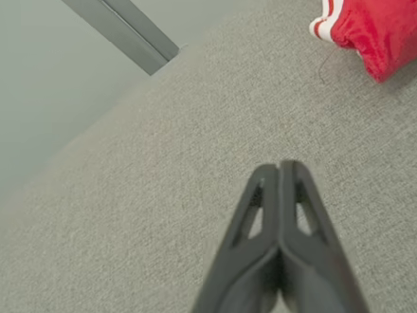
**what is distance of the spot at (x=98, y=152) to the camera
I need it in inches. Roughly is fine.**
16 in

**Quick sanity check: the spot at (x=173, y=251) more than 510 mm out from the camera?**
no

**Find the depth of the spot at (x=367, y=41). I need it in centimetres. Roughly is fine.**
20 cm

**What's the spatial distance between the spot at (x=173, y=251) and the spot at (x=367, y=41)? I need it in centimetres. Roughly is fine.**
15 cm

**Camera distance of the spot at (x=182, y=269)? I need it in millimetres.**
249 mm

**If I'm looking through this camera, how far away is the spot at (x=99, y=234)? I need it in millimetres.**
325 mm

